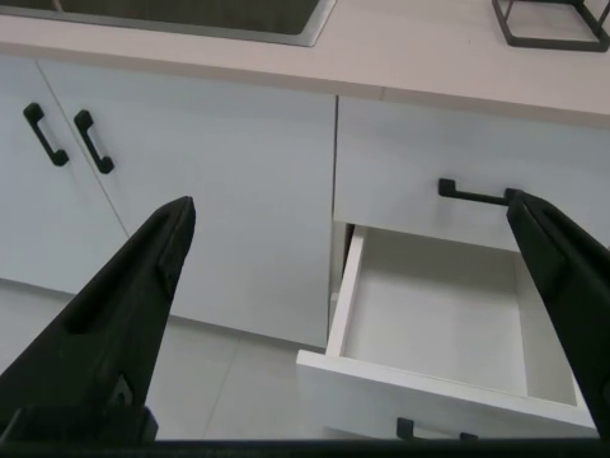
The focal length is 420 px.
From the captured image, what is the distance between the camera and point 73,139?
2.101 ft

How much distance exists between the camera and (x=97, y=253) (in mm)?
872

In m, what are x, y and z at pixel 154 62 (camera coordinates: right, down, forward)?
(-0.171, -0.189, 0.486)

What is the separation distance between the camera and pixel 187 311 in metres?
0.96

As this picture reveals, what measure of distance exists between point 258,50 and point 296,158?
137 mm

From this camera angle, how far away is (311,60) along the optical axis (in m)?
0.47

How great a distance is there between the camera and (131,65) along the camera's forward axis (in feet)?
1.63

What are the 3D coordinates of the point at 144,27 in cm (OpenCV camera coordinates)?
(-20.3, -25.5, 53.9)

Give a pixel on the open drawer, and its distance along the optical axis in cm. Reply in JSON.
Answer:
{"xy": [430, 317], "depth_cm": 71.0}

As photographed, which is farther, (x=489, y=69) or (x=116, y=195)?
(x=116, y=195)

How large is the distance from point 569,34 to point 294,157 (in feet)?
1.25

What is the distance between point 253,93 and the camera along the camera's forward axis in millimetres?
495

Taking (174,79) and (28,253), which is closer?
(174,79)

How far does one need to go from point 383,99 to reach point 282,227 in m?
0.28

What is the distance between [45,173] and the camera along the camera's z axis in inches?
28.41

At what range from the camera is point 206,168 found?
1.999ft

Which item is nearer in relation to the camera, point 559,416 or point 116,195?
point 559,416

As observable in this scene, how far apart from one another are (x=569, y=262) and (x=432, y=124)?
39.7 cm
